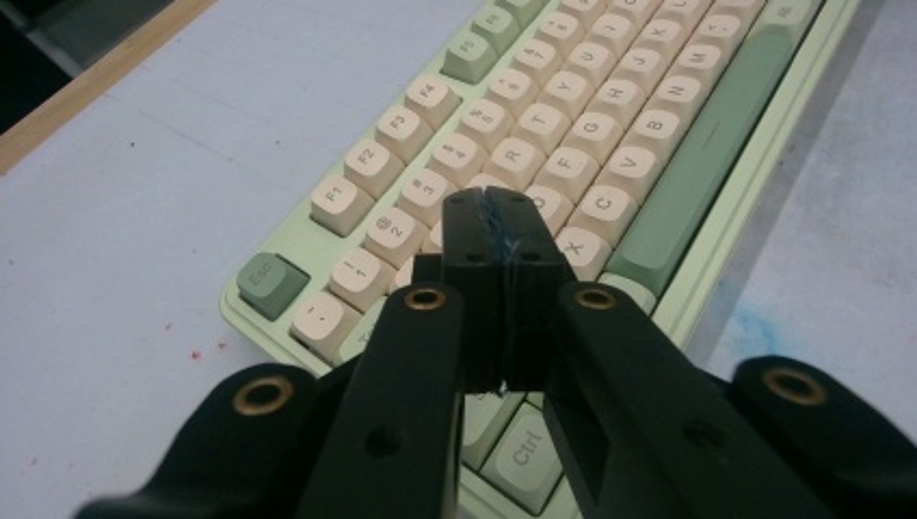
the green space bar measured width ... 1.7 cm
object width the green Esc key at (271, 282) ... 2.0 cm
the keyboard observed depth ... 17.1 cm
